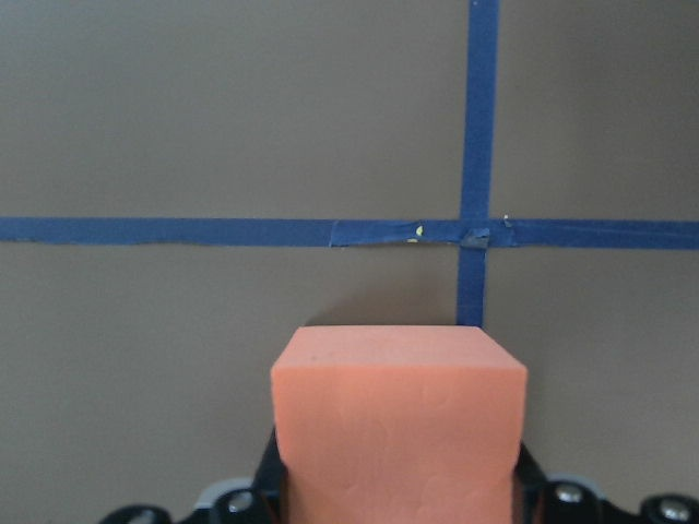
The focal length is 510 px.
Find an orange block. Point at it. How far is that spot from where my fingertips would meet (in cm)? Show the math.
Where the fingertips would meet: pixel (389, 446), depth: about 16.0 cm
Orange block: pixel (399, 419), depth: about 12.9 cm
Ahead = object depth - fingertip depth = 12.9 - 16.0 = -3.1 cm
Right of the fingertips: about 0.0 cm
Down from the fingertips: about -1.8 cm
Straight-line distance = sqrt(ahead^2 + right^2 + down^2) = sqrt((-3.1)^2 + 0.0^2 + (-1.8)^2) = 3.6 cm
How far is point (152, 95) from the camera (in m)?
0.185
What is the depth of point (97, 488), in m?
0.194
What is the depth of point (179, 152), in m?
0.185
